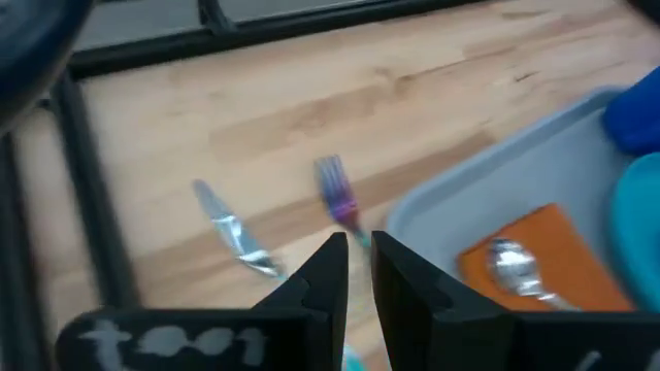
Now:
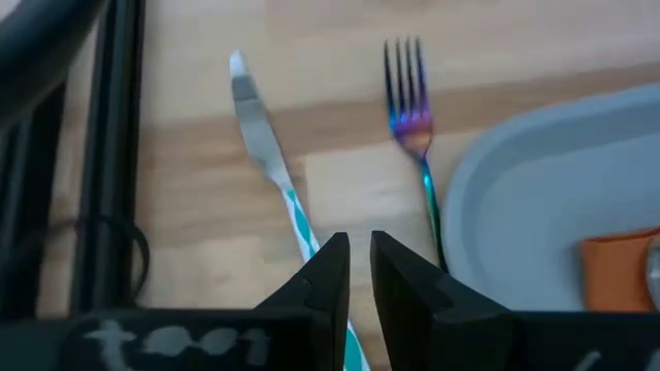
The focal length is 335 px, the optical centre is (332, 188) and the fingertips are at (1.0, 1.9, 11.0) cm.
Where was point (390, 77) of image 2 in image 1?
[325, 181]
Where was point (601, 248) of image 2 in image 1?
[466, 259]
